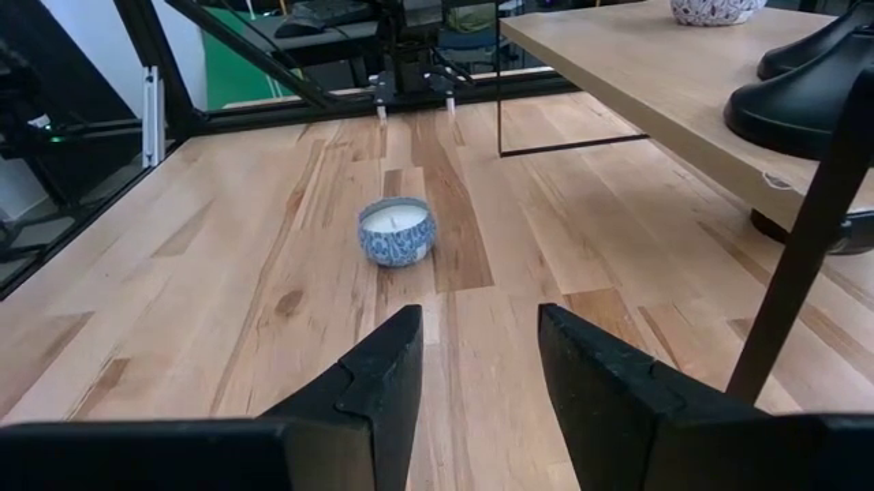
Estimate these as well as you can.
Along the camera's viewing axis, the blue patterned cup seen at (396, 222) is 36.0 cm out.
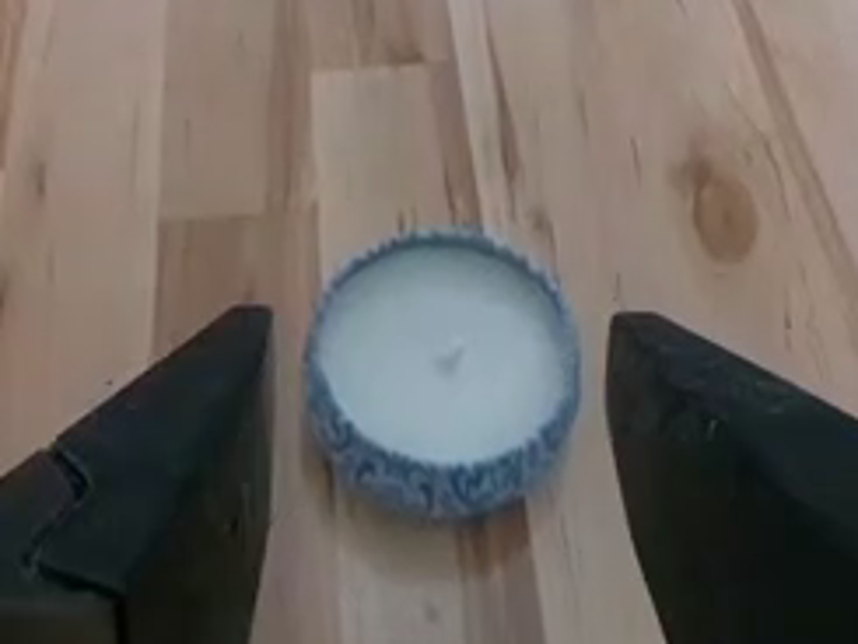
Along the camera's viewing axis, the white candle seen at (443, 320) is 26.3 cm out.
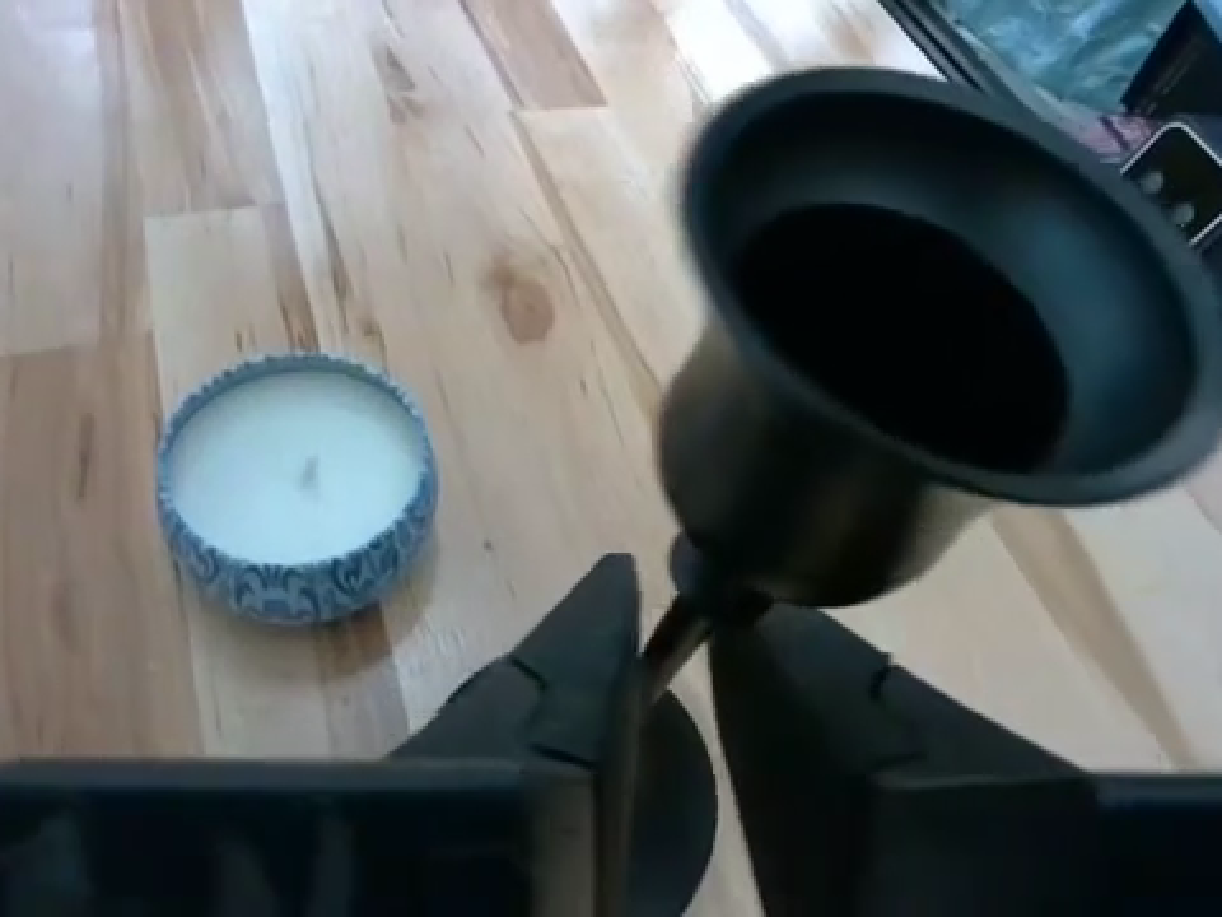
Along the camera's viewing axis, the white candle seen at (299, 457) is 19.4 cm out.
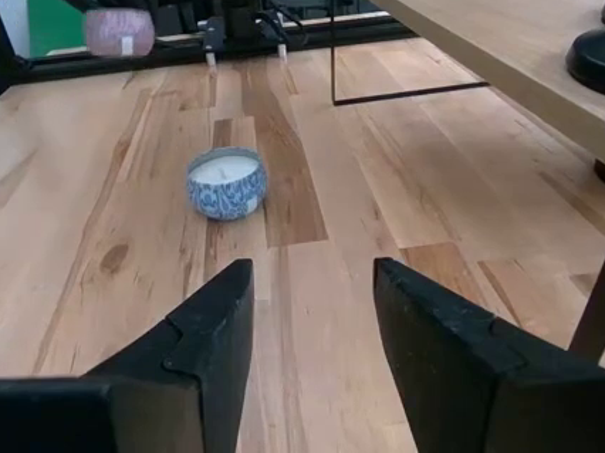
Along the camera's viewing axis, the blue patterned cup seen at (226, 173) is 35.8 cm out.
